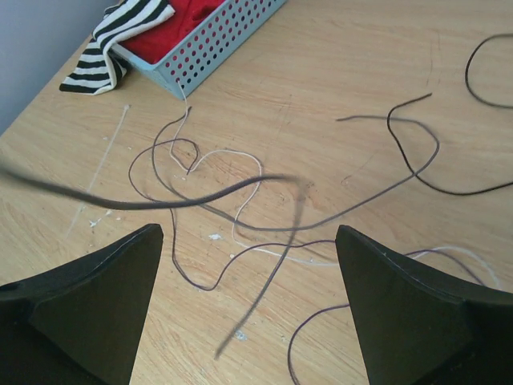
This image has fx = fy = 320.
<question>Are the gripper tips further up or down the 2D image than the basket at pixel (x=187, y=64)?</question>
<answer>Down</answer>
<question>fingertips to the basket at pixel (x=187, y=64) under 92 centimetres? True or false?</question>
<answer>True</answer>
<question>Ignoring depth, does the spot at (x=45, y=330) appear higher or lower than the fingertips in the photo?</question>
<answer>Lower</answer>
